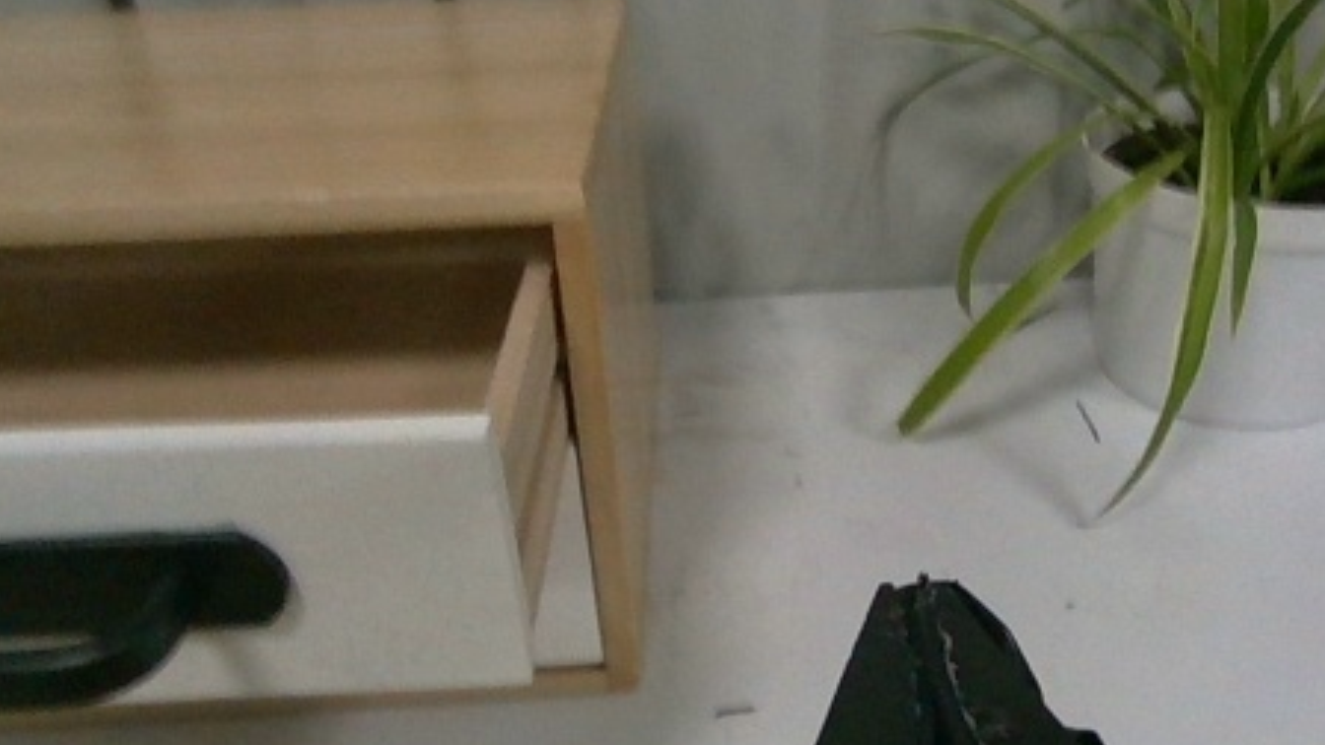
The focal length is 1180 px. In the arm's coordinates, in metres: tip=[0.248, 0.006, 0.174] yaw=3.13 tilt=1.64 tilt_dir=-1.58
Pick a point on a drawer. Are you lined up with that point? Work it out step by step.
Drawer: at (371, 536)
Where the gripper would land, going straight down: below the picture
Error right in the picture ≈ -0.102 m
Error up in the picture ≈ 0.143 m
Picture right, in the arm's axes = (cos(yaw), sin(yaw)) = (cos(3.13), sin(3.13)) = (-1.000, 0.012)
Picture up, in the arm's axes = (-sin(yaw), cos(yaw)) = (-0.012, -1.000)
Move = error right × picture right + error up × picture up = -0.102 × (-1.000, 0.012) + 0.143 × (-0.012, -1.000) = (0.100, -0.144) m
Target = tip + move = (0.248, 0.006) + (0.100, -0.144) = (0.348, -0.138) m
Distance to move = √(0.100² + (-0.144)²) = 0.175 m
Lined up (within 0.02 m)? 0.175 ≥ 0.02, so no
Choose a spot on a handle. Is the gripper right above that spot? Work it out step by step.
Handle: at (31, 619)
Where the gripper would land, going straight down: below the picture
Error right in the picture ≈ -0.173 m
Error up in the picture ≈ 0.123 m
Picture right, in the arm's axes = (cos(yaw), sin(yaw)) = (cos(3.13), sin(3.13)) = (-1.000, 0.012)
Picture up, in the arm's axes = (-sin(yaw), cos(yaw)) = (-0.012, -1.000)
Move = error right × picture right + error up × picture up = -0.173 × (-1.000, 0.012) + 0.123 × (-0.012, -1.000) = (0.172, -0.125) m
Target = tip + move = (0.248, 0.006) + (0.172, -0.125) = (0.420, -0.119) m
Distance to move = √(0.172² + (-0.125)²) = 0.213 m
Lined up (within 0.02 m)? 0.213 ≥ 0.02, so no
